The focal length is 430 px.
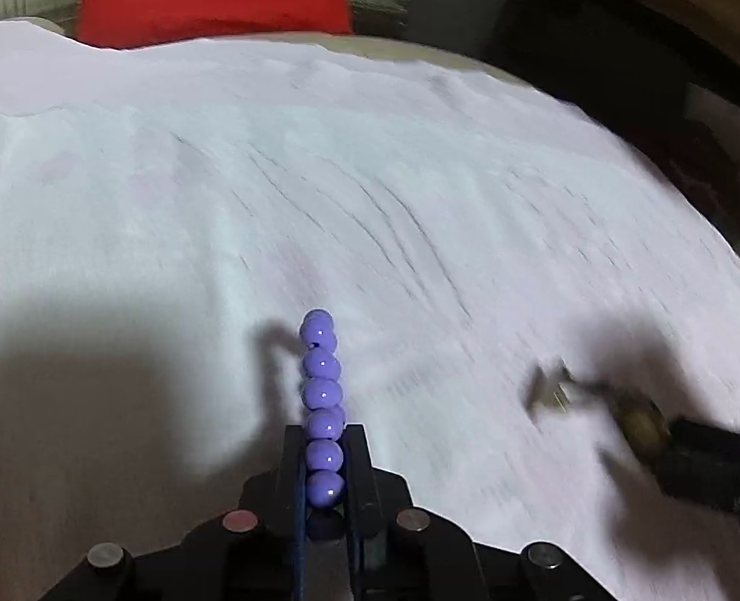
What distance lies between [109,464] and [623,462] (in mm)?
193

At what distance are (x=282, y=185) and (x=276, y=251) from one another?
0.160 feet

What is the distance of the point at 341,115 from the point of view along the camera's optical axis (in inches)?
10.82

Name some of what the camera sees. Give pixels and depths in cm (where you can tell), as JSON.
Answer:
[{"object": "pale pink towel", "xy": [106, 211], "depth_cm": 17.7}, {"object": "watch", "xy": [599, 399], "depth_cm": 16.8}, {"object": "purple bead bracelet", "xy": [321, 394]}]

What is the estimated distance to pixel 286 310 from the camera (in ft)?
0.52

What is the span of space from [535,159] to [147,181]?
0.26m

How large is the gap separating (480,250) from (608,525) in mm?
138

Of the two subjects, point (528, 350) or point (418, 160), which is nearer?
point (528, 350)

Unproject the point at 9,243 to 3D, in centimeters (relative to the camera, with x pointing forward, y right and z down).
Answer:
(15.2, -17.0, -3.1)

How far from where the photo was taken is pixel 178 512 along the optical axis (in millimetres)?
102

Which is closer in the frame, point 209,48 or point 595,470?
point 595,470

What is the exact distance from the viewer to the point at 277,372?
0.14m

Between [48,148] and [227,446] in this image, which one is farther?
[48,148]

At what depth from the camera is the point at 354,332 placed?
158 mm

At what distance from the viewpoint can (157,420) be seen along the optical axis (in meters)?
0.12

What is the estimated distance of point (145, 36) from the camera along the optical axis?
430mm

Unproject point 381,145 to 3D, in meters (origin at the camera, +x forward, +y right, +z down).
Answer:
(0.256, 0.009, -0.096)

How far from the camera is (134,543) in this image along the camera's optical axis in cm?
9.3
